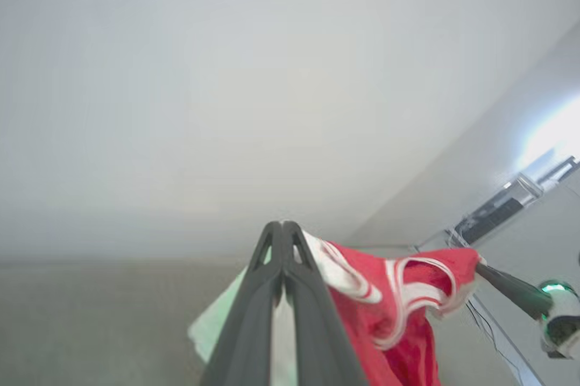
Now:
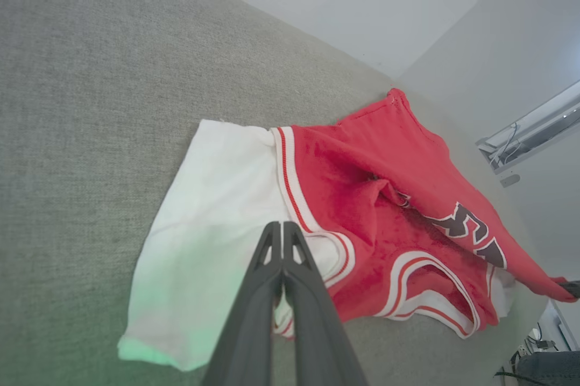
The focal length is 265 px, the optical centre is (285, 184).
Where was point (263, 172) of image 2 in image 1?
out of view
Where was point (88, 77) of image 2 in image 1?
out of view
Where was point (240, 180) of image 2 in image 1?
out of view
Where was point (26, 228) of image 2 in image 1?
out of view
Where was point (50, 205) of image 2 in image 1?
out of view
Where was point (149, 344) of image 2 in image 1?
out of view
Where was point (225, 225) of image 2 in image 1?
out of view
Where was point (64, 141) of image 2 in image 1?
out of view
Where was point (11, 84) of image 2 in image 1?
out of view
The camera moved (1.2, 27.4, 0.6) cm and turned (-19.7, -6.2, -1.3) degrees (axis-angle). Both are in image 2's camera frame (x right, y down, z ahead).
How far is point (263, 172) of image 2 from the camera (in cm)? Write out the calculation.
In image 1: out of view, so can't triangulate
Estimated depth ≈ 16.5 cm
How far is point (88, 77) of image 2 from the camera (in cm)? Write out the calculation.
In image 1: out of view, so can't triangulate
Estimated depth ≈ 14.2 cm
